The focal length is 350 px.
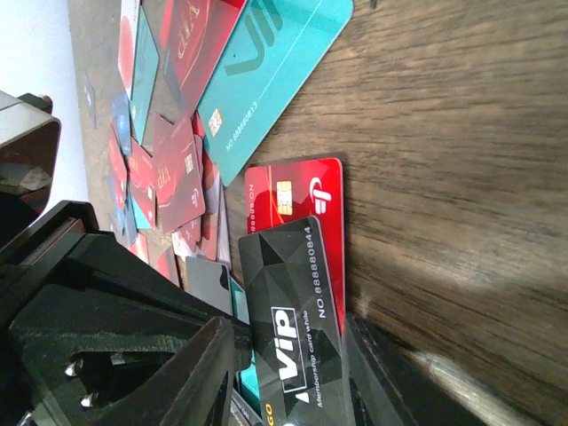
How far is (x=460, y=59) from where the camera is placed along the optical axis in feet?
0.213

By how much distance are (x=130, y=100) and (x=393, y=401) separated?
0.971 feet

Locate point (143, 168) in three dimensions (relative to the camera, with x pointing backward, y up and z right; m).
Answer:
(-0.272, 0.035, -0.109)

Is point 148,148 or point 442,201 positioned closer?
point 442,201

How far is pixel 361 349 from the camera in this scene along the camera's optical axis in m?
0.076

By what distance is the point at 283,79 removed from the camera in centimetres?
10.9

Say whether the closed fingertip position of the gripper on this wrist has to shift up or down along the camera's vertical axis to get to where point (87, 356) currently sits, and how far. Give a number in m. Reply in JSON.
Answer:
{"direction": "down", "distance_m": 0.018}

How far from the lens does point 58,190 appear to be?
0.678 m

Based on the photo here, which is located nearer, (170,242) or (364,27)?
(364,27)

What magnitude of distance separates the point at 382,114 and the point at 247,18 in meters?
0.070

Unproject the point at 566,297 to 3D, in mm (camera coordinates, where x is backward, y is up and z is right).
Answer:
(-56, -14, 46)

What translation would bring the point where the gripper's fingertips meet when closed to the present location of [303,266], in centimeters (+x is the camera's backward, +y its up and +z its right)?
(-1.2, 1.8, 0.5)

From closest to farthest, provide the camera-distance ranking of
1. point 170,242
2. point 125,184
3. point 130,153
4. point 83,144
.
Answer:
point 170,242, point 130,153, point 125,184, point 83,144

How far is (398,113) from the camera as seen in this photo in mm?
78

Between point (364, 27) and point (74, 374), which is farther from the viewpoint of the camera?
point (74, 374)

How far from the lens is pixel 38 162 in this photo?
0.109m

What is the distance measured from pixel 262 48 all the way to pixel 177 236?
0.458ft

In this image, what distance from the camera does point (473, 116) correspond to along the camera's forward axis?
0.064 meters

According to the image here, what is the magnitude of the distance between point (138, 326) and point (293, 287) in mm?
57

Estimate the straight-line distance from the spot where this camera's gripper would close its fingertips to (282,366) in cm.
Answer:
3.2

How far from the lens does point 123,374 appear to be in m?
0.147

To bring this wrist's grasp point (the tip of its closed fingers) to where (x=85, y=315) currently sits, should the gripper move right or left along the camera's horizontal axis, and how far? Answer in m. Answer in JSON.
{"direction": "left", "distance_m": 0.068}

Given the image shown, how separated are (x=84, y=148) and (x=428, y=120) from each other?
677 mm

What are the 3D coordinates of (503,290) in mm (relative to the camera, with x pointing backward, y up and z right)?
(-63, -14, 41)

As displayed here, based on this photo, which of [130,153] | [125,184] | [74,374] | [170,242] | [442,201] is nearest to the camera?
[442,201]

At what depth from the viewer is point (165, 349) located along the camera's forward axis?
0.124 meters
